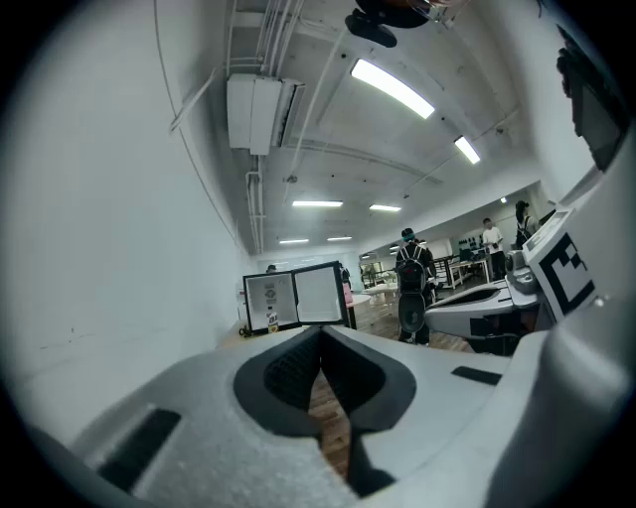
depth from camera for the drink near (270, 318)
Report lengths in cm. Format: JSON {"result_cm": 102.1}
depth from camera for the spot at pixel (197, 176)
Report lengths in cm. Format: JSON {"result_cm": 108.1}
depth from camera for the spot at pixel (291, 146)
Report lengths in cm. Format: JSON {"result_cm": 235.6}
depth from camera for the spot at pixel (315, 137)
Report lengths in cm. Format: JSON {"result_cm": 236.6}
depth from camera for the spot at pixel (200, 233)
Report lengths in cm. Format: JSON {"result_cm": 120.7}
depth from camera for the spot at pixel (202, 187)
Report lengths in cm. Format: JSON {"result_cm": 122.6}
